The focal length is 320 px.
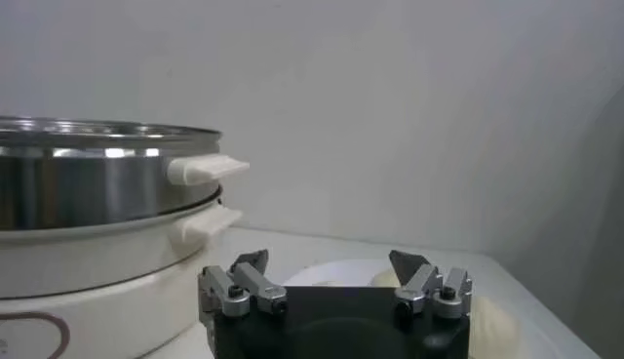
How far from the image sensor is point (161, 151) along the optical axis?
276mm

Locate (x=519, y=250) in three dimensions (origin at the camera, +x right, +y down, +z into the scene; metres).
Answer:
(0.418, 0.142, 0.650)

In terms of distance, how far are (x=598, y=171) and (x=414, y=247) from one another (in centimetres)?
37.3

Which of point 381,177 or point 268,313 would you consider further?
point 381,177

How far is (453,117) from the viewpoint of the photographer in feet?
2.03

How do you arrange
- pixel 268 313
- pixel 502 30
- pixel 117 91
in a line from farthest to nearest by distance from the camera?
pixel 117 91 → pixel 502 30 → pixel 268 313

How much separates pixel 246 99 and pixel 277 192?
0.671 ft

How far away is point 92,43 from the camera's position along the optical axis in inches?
26.83

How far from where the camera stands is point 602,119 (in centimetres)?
58.7

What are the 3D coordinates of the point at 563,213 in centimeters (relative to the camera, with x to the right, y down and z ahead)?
(49.0, 6.4, 62.6)

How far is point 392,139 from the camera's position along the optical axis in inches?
25.22

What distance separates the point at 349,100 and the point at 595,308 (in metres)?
0.66

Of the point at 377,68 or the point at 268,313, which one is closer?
the point at 268,313

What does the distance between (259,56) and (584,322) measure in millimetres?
858

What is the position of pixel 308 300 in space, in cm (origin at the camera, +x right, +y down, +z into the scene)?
(-0.3, 5.8, 15.5)

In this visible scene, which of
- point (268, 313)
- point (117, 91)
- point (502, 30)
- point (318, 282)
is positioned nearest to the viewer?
point (268, 313)

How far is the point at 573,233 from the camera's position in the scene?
0.63 m

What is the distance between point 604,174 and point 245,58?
28.89 inches

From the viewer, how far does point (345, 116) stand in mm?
644

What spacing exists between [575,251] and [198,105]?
0.83 m

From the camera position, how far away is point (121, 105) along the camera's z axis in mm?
698

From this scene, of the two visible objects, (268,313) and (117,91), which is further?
(117,91)

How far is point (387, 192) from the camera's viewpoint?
66.2cm
